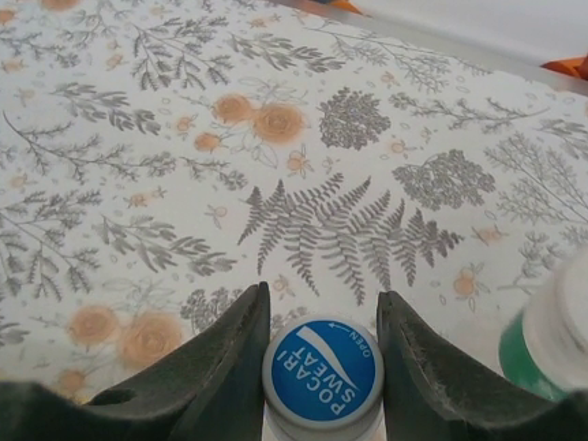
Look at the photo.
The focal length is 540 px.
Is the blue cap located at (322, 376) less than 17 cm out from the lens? yes
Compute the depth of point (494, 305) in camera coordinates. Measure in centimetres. 34.9 cm
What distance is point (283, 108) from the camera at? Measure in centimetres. 44.4 cm
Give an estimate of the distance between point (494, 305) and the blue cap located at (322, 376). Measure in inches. 10.2 in
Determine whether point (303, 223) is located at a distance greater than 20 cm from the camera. yes
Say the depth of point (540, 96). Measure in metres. 0.433 m
